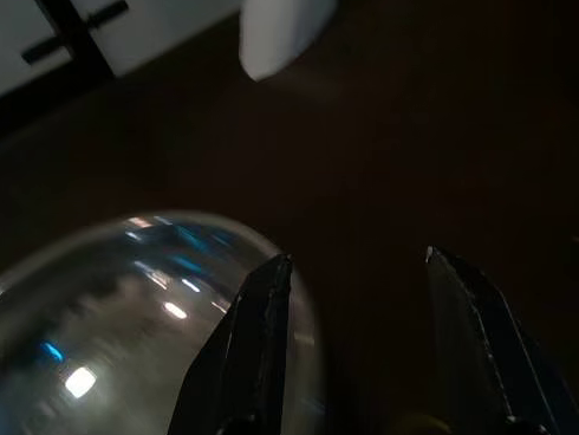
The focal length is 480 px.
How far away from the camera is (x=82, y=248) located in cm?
23.3

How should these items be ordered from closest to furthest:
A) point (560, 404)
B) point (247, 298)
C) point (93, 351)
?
point (560, 404) → point (247, 298) → point (93, 351)

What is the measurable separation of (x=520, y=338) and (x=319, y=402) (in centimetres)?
9.7

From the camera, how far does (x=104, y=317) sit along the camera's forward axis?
0.23m

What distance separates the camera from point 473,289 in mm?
85

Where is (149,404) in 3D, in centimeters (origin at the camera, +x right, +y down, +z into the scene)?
(-6.0, 8.0, 21.2)

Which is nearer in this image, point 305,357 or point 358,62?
point 305,357

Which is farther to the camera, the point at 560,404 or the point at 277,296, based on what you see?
the point at 277,296

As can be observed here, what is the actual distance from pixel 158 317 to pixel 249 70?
288mm

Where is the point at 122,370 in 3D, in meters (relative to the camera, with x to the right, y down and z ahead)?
(-0.075, 0.069, 0.224)

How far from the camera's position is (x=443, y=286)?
9.5cm

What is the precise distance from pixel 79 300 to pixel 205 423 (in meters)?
0.19

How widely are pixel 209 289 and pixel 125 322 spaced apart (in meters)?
0.04

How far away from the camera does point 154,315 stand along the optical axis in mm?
232

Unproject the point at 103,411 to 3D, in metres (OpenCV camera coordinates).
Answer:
(-0.081, 0.084, 0.216)

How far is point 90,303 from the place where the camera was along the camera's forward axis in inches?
9.29

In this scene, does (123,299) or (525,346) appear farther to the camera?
(123,299)

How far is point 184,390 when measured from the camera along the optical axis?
2.99 inches

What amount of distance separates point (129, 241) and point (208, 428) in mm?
182

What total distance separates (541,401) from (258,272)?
5.5 centimetres

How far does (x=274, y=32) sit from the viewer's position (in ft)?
1.47

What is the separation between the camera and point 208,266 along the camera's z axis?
225 millimetres

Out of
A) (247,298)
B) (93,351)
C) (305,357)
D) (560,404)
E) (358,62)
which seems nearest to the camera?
(560,404)
